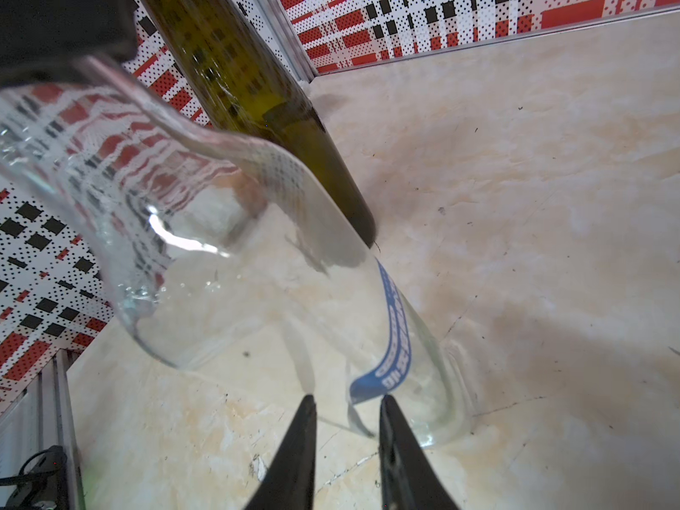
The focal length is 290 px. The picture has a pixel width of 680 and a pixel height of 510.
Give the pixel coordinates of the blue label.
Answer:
[394,335]

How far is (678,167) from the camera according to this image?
0.692 feet

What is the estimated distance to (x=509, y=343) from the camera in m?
0.20

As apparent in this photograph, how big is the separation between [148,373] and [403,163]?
16.31 inches

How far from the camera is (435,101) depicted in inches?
15.48

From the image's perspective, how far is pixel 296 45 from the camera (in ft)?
2.16

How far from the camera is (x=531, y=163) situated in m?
0.27

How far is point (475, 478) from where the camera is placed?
0.17 meters

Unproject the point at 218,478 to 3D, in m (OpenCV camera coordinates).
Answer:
(-0.106, 0.182, 0.253)

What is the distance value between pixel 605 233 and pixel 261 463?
319 millimetres

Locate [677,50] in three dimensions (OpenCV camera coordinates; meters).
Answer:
(0.316, -0.179, 0.262)

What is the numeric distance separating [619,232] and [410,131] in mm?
250

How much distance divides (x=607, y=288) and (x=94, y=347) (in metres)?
0.66

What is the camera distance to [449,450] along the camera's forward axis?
0.615 feet

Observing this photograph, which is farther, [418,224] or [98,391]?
[98,391]

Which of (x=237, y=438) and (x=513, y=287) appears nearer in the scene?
(x=513, y=287)

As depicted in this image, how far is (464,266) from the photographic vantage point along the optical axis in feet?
0.81

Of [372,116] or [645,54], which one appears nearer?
[645,54]
